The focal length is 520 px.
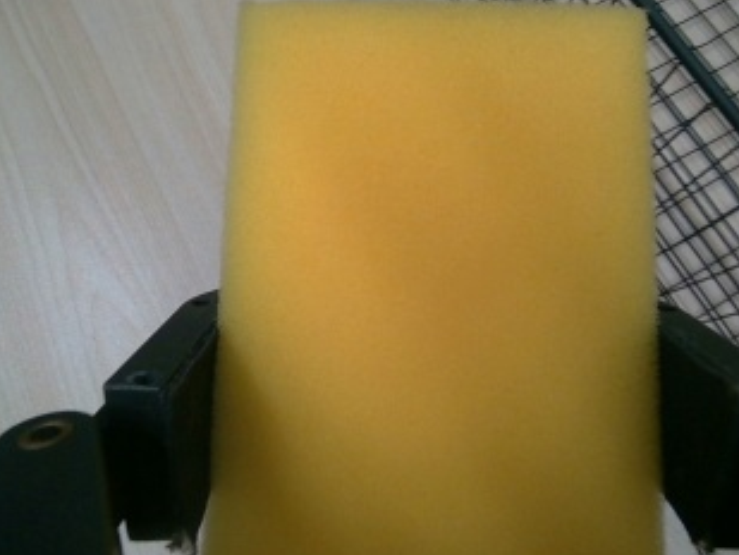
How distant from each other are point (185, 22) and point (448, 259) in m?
0.20

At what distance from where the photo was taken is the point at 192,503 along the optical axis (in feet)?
0.23

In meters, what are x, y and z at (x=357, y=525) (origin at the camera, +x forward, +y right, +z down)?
(0.074, -0.002, 0.035)

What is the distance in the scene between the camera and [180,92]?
0.22m

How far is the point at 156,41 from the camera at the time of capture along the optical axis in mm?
222

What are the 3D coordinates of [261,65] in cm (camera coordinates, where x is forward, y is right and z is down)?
(7.7, -1.6, -3.2)

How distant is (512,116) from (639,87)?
0.02m

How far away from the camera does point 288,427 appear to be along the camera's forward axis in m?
0.07

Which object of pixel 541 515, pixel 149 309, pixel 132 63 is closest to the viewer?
pixel 541 515

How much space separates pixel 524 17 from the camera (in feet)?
0.25

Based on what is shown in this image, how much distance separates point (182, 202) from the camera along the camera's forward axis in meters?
0.20

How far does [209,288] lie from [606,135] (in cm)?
15.3

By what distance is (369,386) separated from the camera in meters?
0.07

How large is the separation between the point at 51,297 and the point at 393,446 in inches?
6.79

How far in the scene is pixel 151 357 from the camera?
71mm

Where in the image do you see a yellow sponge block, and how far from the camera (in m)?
[441, 290], 0.076 m

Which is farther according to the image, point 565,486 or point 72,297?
point 72,297
